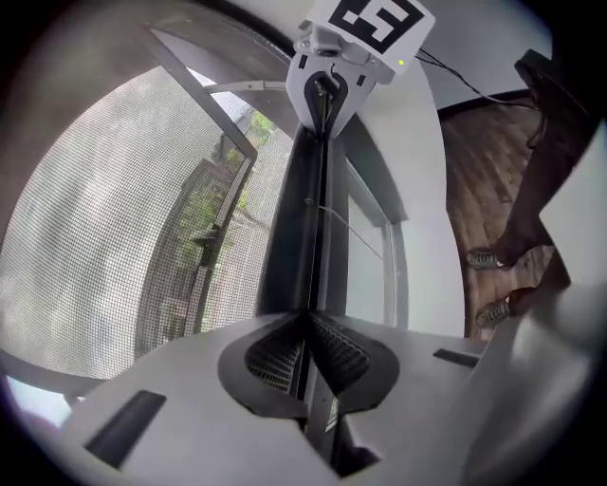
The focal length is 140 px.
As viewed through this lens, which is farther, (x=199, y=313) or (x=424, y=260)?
(x=424, y=260)

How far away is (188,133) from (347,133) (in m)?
0.524

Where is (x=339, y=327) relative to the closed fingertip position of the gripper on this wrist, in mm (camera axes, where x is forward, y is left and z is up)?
(-32, -13, 2)

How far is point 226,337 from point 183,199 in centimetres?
40.9

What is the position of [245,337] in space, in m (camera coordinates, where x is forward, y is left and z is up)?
(0.065, 0.031, -0.050)

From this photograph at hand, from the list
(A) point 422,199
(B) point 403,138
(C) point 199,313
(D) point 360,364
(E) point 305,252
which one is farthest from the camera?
(A) point 422,199

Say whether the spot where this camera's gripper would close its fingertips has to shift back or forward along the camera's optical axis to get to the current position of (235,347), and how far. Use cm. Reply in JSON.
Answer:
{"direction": "back", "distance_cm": 5.4}

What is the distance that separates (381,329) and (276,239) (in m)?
0.100

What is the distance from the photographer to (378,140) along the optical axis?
0.425 metres

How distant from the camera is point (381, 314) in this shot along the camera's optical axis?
72.5 centimetres

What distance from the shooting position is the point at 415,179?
541mm

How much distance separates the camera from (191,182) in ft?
1.058

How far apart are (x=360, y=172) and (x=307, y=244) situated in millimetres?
610

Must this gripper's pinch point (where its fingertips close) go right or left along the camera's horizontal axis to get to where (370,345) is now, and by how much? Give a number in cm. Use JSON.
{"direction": "right", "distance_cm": 2.5}

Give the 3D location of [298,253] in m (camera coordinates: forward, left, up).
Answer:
(0.126, 0.005, -0.010)

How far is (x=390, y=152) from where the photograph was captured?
0.458m

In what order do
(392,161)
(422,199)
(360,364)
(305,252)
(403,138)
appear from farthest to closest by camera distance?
(422,199) → (392,161) → (403,138) → (305,252) → (360,364)

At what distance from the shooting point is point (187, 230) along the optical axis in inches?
12.45

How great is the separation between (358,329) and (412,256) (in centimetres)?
96.6

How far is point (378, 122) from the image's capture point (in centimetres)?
36.5

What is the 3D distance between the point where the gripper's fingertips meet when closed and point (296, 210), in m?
0.089

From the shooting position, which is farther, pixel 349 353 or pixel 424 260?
pixel 424 260

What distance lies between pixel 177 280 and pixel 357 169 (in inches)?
29.57

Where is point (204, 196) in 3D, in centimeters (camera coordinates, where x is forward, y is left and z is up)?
(35.4, 28.6, 13.3)

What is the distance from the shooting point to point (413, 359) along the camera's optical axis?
0.041 metres

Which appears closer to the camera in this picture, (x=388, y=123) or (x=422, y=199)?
(x=388, y=123)

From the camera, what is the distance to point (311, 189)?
0.144 m
